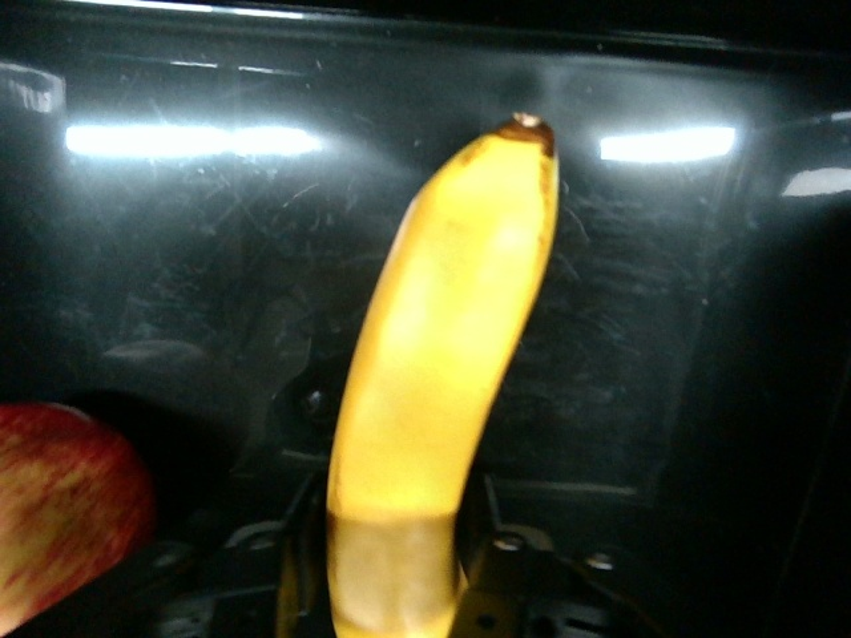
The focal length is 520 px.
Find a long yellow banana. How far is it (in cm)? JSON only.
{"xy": [456, 291], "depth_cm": 10.7}
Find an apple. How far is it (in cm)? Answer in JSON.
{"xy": [77, 508], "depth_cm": 12.7}
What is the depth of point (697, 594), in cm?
16.5
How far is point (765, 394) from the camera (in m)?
0.147
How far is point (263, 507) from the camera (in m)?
0.170
